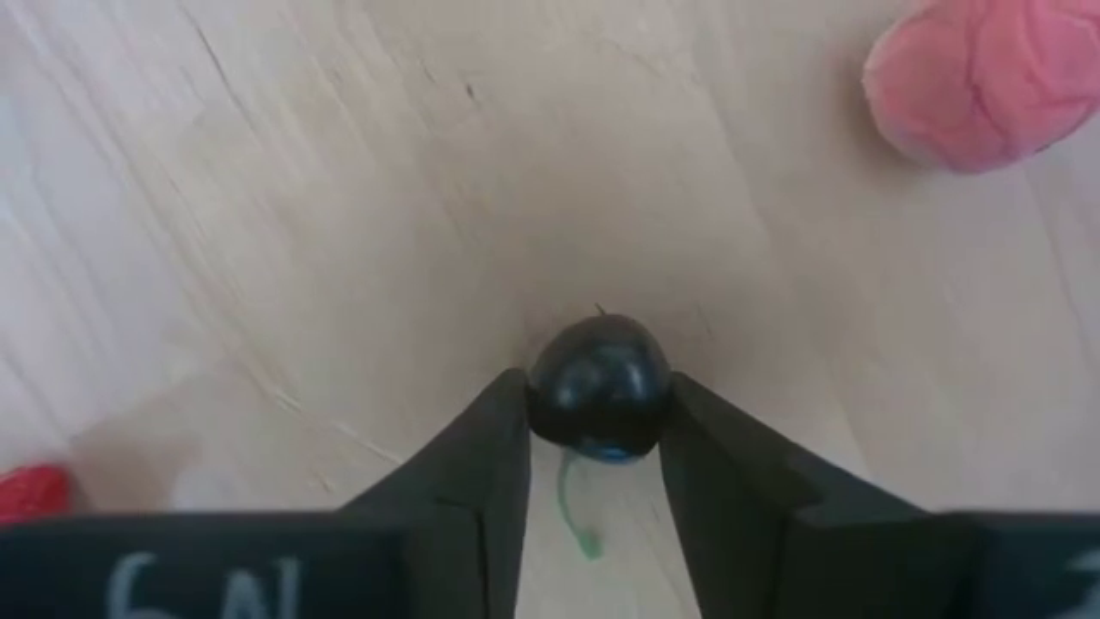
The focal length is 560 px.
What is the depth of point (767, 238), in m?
0.10
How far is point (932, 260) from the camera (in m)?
0.10
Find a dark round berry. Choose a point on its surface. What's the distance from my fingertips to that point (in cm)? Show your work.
Where the fingertips would meet: at (603, 403), depth: about 10.9 cm
Dark round berry: at (598, 386), depth: about 9.5 cm
Forward = object depth - fingertip depth = 9.5 - 10.9 = -1.4 cm
Right of the fingertips: about -0.2 cm
Down from the fingertips: about -0.5 cm
Distance = sqrt(forward^2 + right^2 + down^2) = sqrt((-1.4)^2 + (-0.2)^2 + (-0.5)^2) = 1.5 cm
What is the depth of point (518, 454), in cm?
8.0
